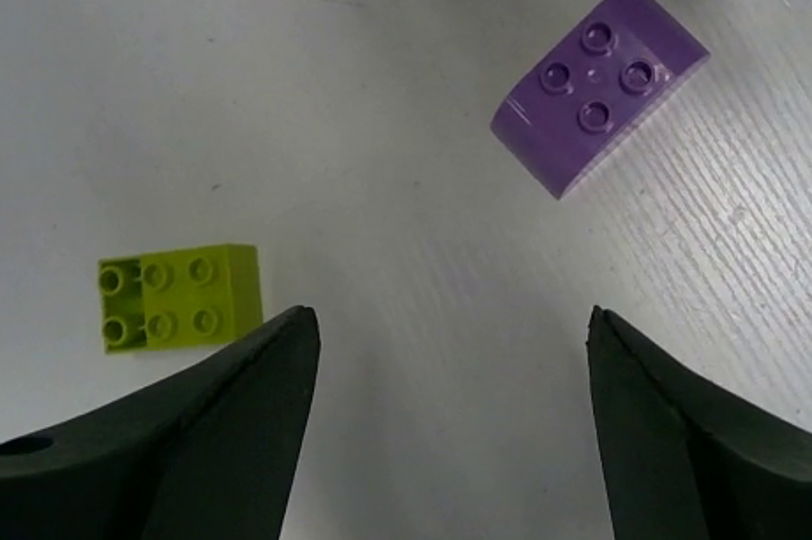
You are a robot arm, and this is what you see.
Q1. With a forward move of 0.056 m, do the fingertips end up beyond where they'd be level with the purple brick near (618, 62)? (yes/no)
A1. No.

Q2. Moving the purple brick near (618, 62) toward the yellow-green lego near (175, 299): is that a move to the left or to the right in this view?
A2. left

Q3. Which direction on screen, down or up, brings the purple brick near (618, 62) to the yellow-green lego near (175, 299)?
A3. down

